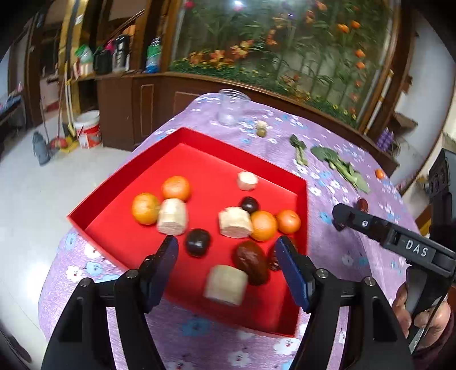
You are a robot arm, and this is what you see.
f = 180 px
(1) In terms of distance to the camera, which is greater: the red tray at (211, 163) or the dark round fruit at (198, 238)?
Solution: red tray
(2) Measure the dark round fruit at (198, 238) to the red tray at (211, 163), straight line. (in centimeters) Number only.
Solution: 15.1
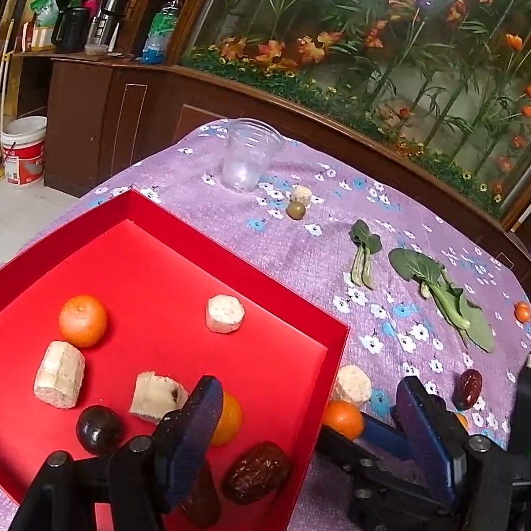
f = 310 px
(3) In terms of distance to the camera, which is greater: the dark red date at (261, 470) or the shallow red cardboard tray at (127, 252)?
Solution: shallow red cardboard tray
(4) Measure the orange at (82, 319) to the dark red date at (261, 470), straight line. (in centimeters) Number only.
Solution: 13.8
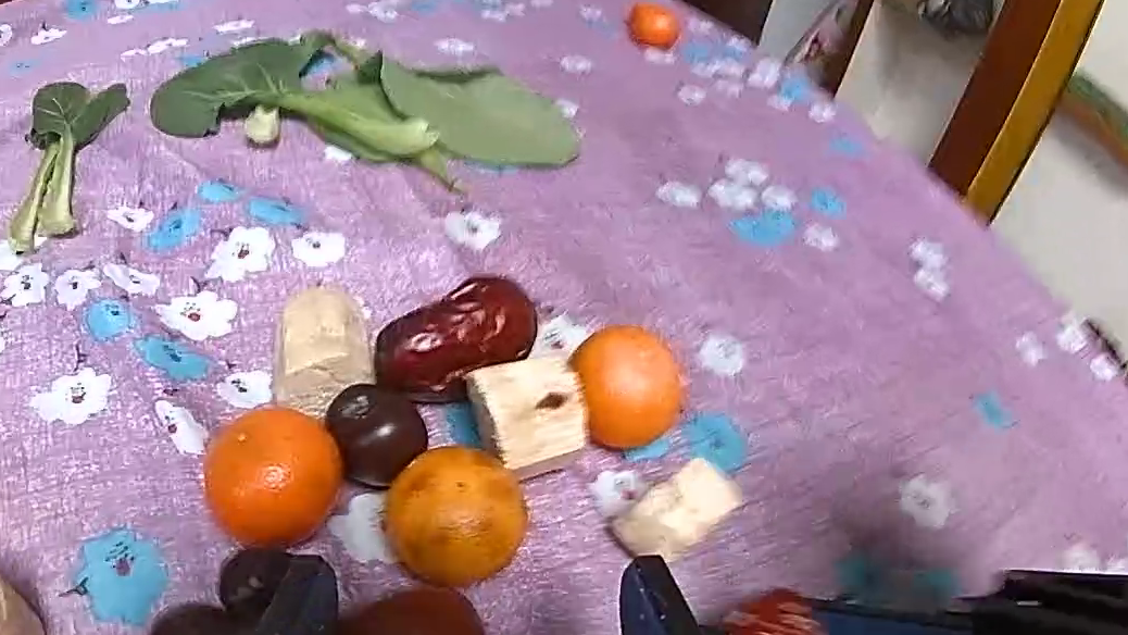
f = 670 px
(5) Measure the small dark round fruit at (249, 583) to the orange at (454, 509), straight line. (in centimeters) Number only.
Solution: 4.7
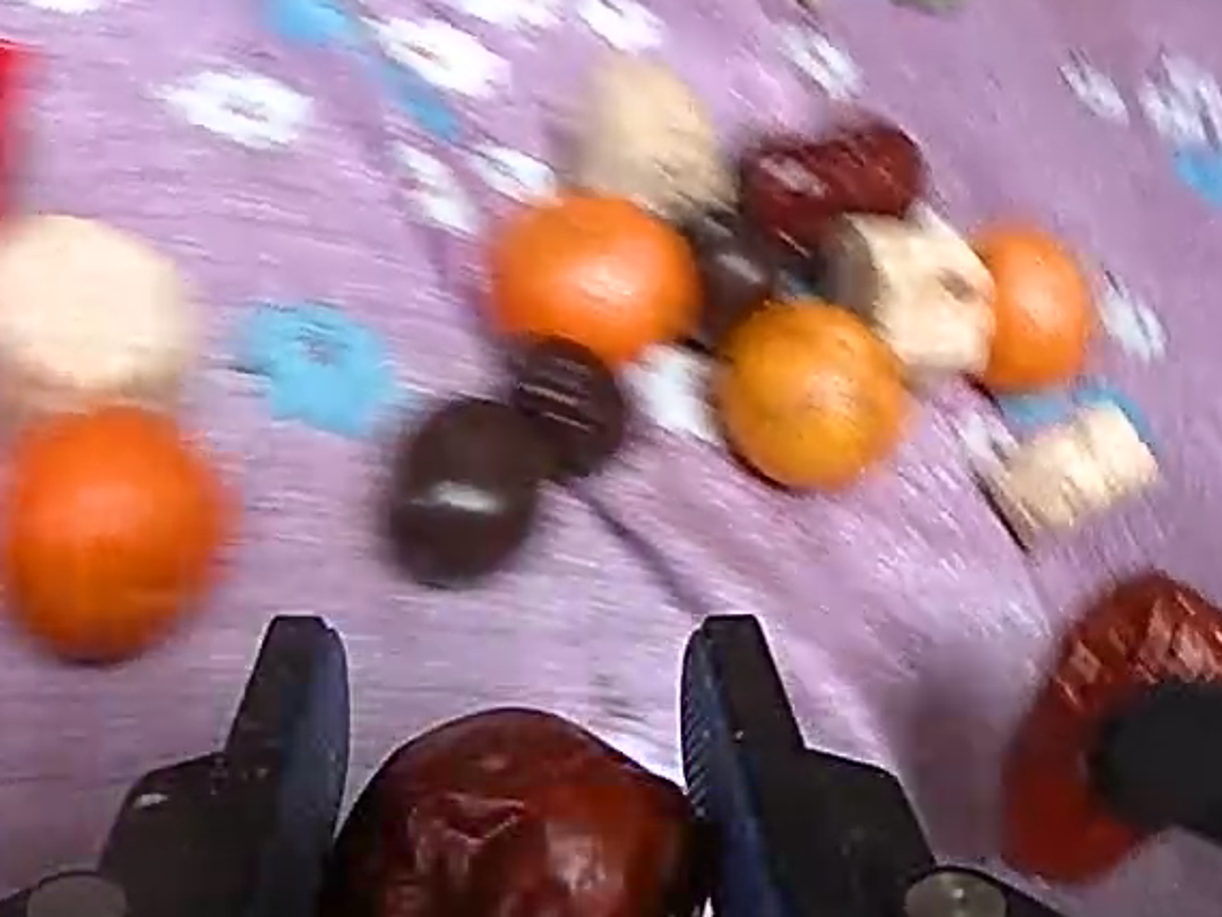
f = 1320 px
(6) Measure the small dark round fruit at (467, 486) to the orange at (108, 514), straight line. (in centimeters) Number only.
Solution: 5.4
